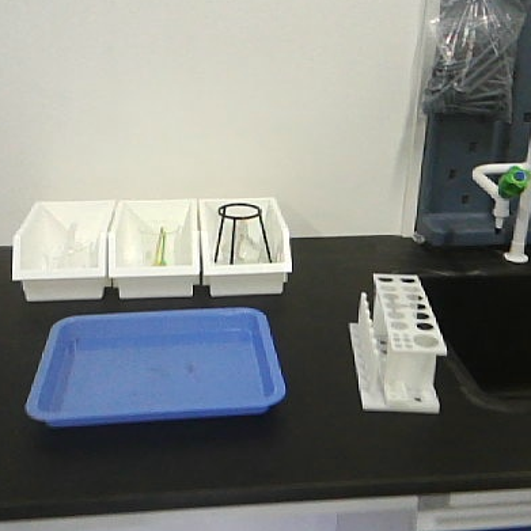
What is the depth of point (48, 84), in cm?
129.4
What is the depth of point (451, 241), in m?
1.361
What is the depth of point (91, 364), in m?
0.989
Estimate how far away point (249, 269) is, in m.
1.173
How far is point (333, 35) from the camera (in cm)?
128.4
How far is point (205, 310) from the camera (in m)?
1.075
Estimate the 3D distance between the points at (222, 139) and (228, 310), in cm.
43.6
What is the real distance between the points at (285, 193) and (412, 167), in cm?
26.7
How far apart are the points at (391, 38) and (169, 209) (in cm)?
55.1
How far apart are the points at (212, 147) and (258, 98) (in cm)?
13.4
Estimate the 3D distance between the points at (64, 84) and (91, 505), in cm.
84.1
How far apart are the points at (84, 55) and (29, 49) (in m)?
0.103
